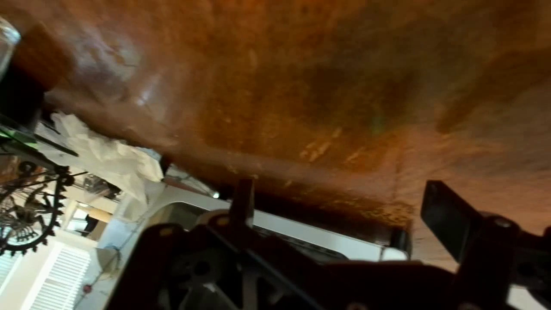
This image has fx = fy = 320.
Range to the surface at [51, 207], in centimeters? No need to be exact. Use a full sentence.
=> The z-distance from the camera to the surface at [51, 207] is 64cm.
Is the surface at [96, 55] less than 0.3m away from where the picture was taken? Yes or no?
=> yes
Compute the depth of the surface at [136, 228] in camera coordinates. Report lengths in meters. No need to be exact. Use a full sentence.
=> In this image, the depth of the surface at [136, 228] is roughly 0.40m.
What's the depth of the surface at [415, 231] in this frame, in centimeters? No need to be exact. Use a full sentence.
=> The surface at [415, 231] has a depth from the camera of 31cm.
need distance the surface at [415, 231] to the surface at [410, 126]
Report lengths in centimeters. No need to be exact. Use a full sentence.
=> Measured in 3D, the distance from the surface at [415, 231] to the surface at [410, 126] is 20cm.
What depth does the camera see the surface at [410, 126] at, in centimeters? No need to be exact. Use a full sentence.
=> The surface at [410, 126] appears at a camera distance of 14cm.
